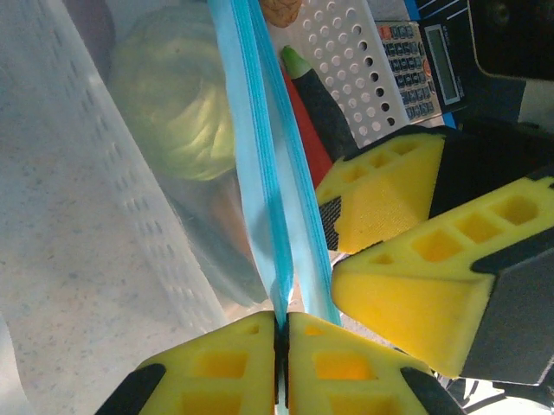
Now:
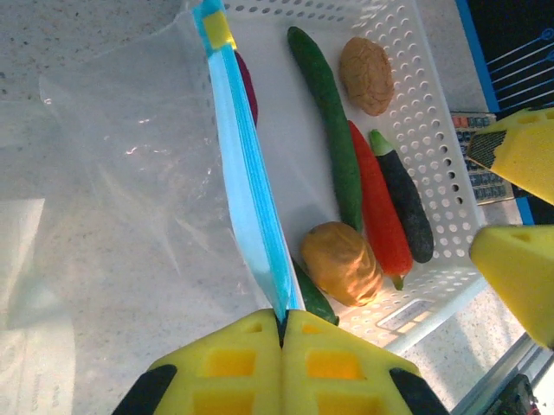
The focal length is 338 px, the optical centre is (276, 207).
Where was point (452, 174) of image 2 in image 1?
[380, 90]
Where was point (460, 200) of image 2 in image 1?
[391, 120]
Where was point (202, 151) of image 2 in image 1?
[38, 92]
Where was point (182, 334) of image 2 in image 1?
[58, 350]
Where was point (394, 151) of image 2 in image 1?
[312, 71]
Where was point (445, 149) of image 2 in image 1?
[370, 61]
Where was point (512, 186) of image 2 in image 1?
[439, 100]
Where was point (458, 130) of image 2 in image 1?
[381, 42]
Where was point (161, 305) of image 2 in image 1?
[14, 321]
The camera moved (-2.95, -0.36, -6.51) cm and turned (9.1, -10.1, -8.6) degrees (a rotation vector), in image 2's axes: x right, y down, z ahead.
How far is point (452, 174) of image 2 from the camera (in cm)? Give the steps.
Match in image 1: (380, 90)
Lens distortion: small
Without the rotation = (380, 90) rotated by (-9.1, 10.1, 8.6) degrees = (457, 163)
Parallax in y = 163 - 174 = -11 px
Pixels from centre = 163 - 207 = -44 px
Depth = (focal length · move down - pixels from centre · move ahead) / parallax = (338 · (-0.36) - (-44) · (-6.51)) / (-11) = (-121.68 - 286.44) / (-11) = -408.12 / (-11) = 37.1 cm
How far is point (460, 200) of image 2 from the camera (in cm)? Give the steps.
Match in image 1: (391, 120)
Lens distortion: small
Without the rotation = (391, 120) rotated by (-9.1, 10.1, 8.6) degrees = (467, 194)
Parallax in x = 467 - 460 = 7 px, too small to triangulate
Estimated depth ≈ 37.8 cm
